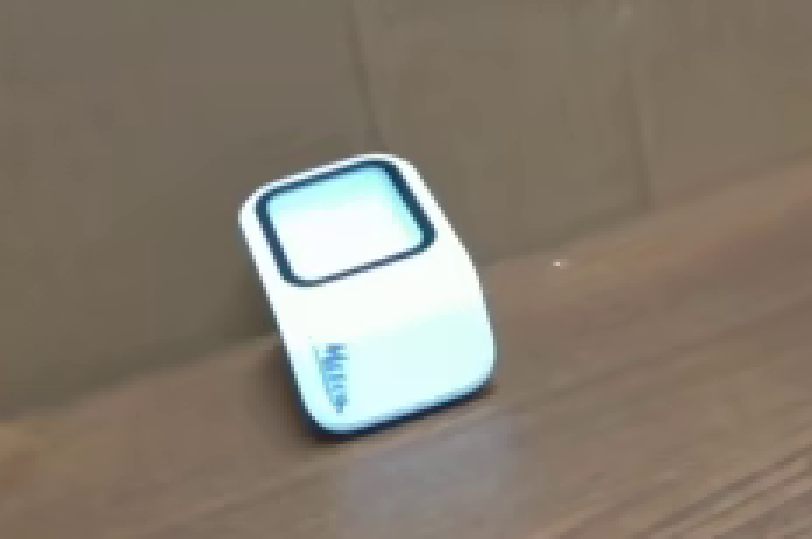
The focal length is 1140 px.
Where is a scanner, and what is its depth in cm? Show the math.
Pixel: (365, 295)
Opposite edges: (274, 321), (471, 257)
Size in pixels = √((471 − 274)² + (321 − 257)²) = 207 px
Real size ≈ 8.9 cm
Distance from the camera = focal length × real size ÷ size in pixels = 1140 × 8.9 ÷ 207 = 49.0 cm
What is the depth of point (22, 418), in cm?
61.6
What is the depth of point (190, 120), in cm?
58.7
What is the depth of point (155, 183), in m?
0.597
